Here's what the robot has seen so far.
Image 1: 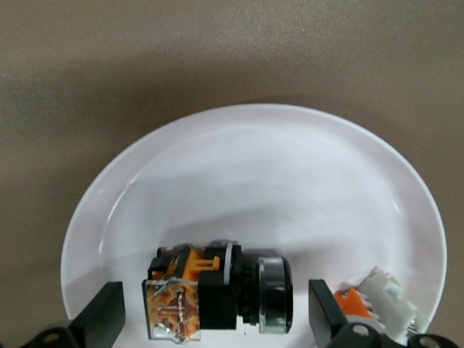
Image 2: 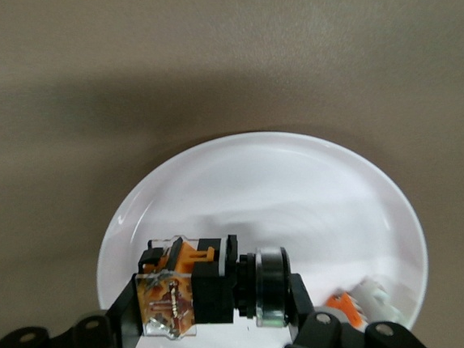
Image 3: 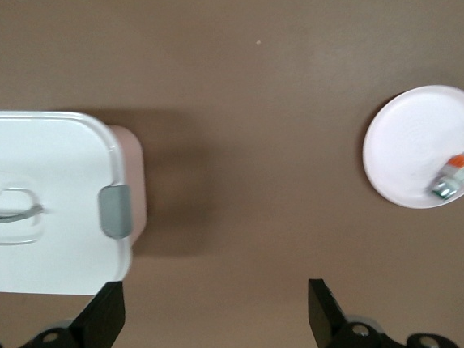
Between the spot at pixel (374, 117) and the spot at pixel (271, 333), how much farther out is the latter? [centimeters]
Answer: around 9.2 centimeters
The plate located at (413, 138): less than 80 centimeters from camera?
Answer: yes
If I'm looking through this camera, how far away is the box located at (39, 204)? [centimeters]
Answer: around 39.0 centimeters
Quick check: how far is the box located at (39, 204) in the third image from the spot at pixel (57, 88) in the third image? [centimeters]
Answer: around 22.4 centimeters
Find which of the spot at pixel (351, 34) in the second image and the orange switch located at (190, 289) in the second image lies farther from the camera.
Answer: the spot at pixel (351, 34) in the second image
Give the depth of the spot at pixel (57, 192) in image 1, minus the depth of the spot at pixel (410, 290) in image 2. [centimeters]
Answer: -2.9 centimeters
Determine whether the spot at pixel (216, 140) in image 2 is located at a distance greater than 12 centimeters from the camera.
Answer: yes
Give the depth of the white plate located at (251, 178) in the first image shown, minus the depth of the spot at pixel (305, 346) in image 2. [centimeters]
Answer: 6.0 centimeters
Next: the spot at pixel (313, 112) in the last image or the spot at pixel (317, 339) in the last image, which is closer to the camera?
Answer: the spot at pixel (317, 339) in the last image
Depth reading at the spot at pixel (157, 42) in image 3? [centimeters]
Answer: around 48.6 centimeters
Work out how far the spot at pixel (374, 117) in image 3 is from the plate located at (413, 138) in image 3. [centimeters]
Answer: around 6.8 centimeters
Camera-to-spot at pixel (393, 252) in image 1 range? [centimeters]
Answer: around 16.4 centimeters
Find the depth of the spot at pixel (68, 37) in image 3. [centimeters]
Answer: around 49.6 centimeters
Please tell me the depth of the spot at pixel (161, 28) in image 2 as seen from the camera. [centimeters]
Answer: around 15.2 centimeters
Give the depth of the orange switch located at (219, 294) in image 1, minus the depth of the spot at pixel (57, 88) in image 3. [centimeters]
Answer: -37.7 centimeters
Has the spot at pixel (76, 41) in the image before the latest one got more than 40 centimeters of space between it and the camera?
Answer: no
